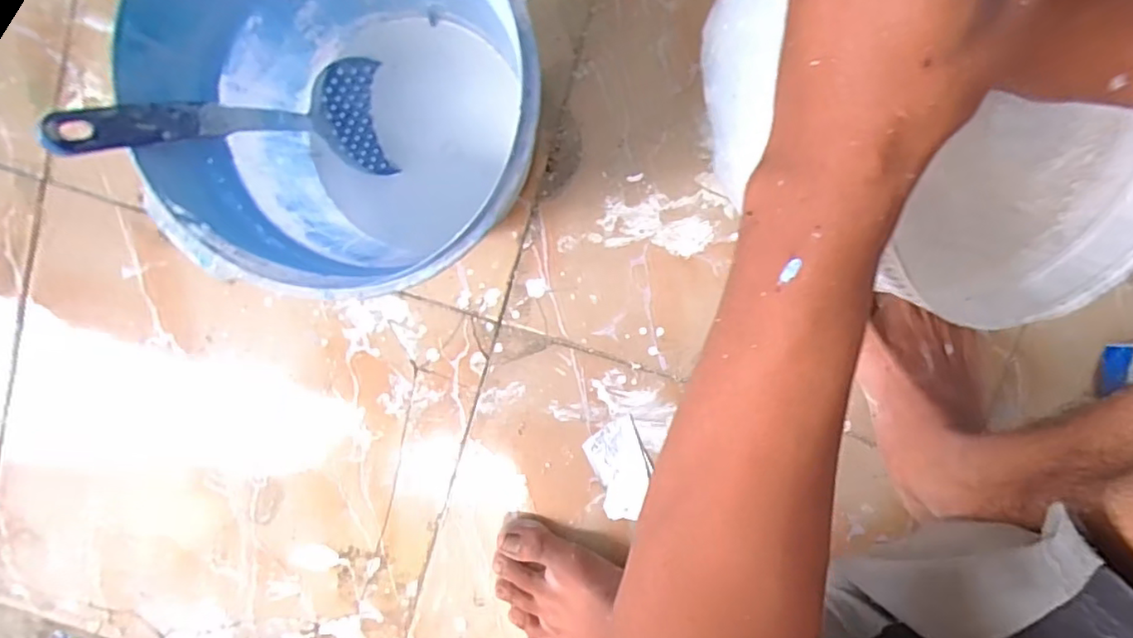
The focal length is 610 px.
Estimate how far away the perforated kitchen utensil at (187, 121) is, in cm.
36.8
